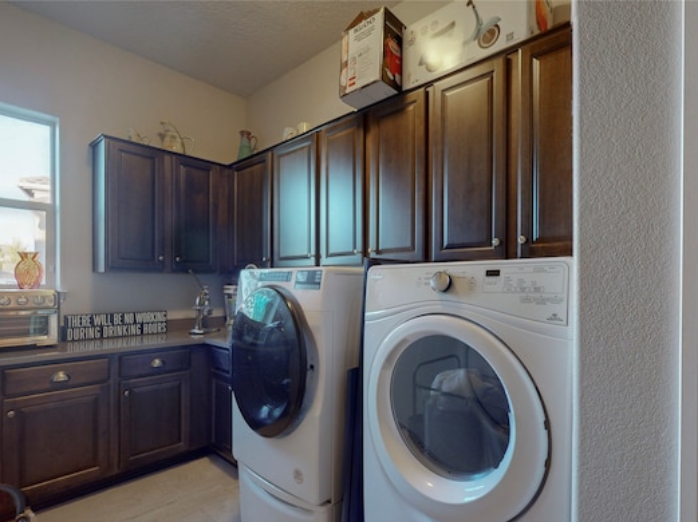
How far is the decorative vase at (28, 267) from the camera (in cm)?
228.9
